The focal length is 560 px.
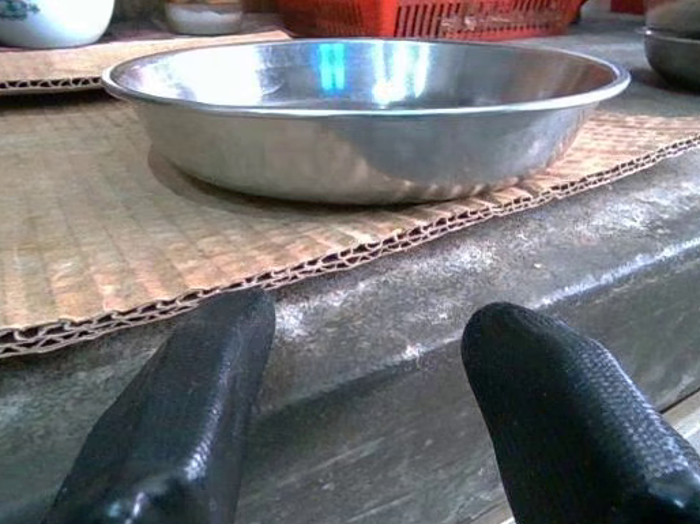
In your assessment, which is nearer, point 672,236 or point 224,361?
point 224,361

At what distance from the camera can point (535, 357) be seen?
77mm

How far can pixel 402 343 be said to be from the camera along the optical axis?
118mm

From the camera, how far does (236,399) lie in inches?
2.91

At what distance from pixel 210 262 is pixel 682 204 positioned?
14.9 cm

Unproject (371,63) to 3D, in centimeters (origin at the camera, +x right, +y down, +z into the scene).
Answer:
(0.9, -8.5, 23.8)

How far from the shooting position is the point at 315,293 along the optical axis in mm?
127

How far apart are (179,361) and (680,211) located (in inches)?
6.48

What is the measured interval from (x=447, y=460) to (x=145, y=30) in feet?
1.599

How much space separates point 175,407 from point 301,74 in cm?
19.7

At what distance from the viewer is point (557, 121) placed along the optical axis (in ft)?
0.489

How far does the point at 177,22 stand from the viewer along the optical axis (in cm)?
49.5

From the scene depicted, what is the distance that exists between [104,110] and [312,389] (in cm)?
19.4

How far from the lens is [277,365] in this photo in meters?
0.109

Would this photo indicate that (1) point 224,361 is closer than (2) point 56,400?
Yes

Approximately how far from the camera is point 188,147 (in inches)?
6.00

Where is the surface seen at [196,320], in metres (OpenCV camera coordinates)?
(-0.025, 0.010, 0.090)

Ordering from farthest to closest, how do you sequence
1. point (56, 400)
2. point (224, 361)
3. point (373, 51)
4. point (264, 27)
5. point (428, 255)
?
point (264, 27) > point (373, 51) > point (428, 255) > point (56, 400) > point (224, 361)

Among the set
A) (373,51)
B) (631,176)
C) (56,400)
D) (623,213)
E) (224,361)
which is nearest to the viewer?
(224,361)

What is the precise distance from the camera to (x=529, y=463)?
76mm

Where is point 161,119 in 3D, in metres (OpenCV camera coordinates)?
(-0.050, -0.038, 0.147)

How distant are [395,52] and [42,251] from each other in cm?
16.6

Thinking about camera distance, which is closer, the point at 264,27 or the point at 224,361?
the point at 224,361
